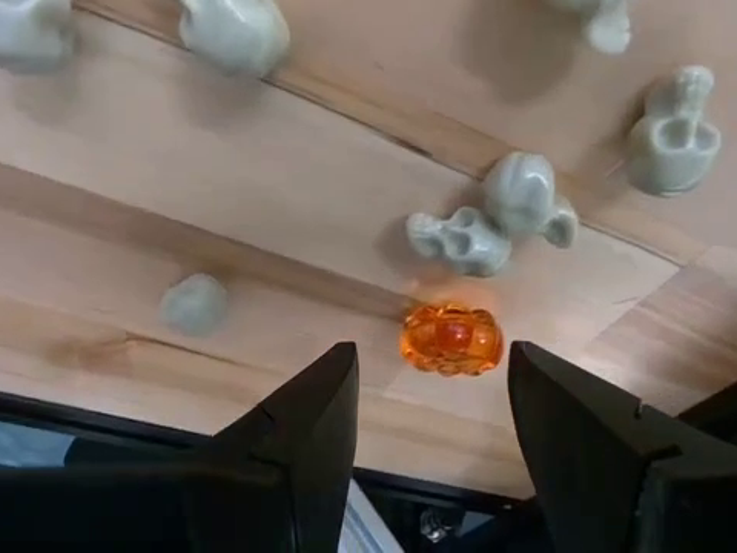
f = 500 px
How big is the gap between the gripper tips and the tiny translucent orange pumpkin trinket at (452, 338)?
0.2 in

